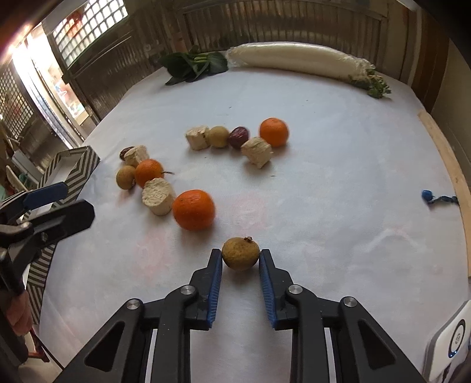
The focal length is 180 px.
Q1. Tell me the width of the brown longan seen at column 240, row 254 in the real world. Answer in a sentence.
A1. The real-world width of the brown longan seen at column 240, row 254 is close to 0.025 m.

Q2. Nearer to camera: the white radish seen at column 297, row 59, or the brown longan seen at column 240, row 254? Answer in a sentence.
A2. From the camera's viewpoint, the closer of the white radish seen at column 297, row 59 and the brown longan seen at column 240, row 254 is the brown longan.

Q3. What distance is the date seen at column 239, row 137 from the camera at? Answer in a sentence.
A3. The camera sees the date seen at column 239, row 137 at a depth of 0.176 m.

